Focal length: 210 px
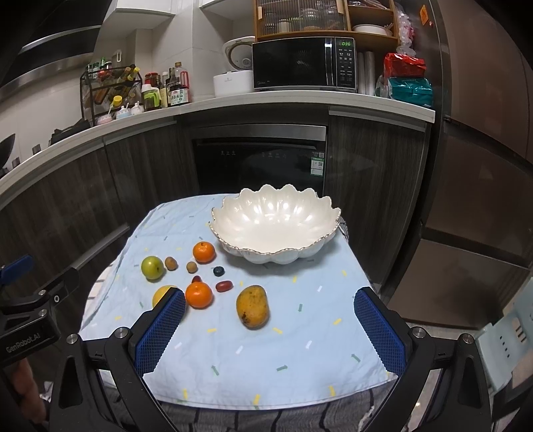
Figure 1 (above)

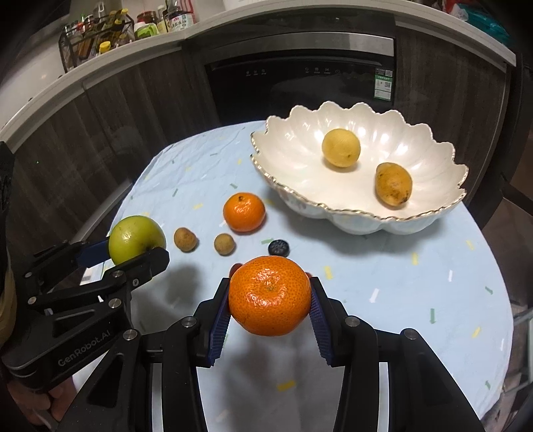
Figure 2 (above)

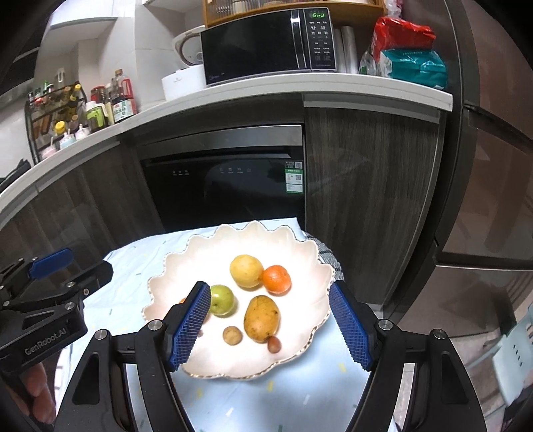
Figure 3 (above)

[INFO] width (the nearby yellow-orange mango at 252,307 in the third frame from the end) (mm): 47
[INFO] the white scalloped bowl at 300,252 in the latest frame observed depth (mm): 337
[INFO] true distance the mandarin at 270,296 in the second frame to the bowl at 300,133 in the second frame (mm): 286
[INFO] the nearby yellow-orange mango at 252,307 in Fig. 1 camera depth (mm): 278
